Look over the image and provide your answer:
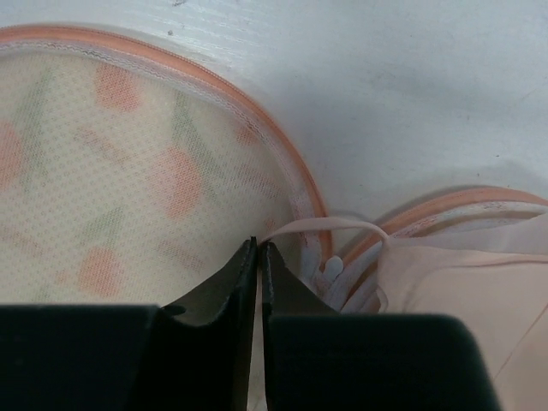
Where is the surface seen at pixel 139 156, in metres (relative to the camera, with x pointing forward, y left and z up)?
(0.133, 0.053, 0.021)

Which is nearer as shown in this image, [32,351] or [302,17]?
[32,351]

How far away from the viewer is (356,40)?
138 millimetres

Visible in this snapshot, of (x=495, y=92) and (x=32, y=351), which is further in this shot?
(x=495, y=92)

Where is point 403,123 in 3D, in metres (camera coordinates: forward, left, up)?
(0.147, -0.058, 0.037)

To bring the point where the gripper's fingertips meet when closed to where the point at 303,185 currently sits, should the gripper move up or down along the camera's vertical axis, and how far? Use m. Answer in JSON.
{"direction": "up", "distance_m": 0.027}

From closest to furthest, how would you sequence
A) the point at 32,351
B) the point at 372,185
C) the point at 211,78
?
the point at 32,351
the point at 211,78
the point at 372,185

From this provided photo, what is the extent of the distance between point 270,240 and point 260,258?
0.017 meters

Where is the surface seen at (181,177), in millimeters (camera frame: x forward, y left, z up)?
(137, 37, 12)

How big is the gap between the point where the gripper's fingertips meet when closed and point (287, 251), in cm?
1.3

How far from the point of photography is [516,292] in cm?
14.1

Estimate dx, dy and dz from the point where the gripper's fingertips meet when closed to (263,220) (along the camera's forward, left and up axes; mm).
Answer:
(-5, -2, 12)

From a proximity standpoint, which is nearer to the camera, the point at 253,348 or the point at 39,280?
the point at 253,348

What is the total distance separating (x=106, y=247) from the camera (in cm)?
14.1

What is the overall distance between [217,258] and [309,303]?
0.074m

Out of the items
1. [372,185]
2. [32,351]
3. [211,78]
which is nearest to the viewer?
[32,351]

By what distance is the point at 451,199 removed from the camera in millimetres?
151

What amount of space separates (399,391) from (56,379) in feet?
0.101

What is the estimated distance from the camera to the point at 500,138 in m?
0.152

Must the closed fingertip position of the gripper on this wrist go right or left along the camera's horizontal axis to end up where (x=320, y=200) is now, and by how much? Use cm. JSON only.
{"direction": "right", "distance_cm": 2.7}

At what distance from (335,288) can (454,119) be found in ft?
0.304

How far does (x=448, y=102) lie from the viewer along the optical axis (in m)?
0.146

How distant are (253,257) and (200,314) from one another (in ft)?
0.174

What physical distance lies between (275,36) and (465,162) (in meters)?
0.102

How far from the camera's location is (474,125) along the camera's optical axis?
0.491 feet

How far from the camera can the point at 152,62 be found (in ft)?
0.408

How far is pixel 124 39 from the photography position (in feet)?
0.410
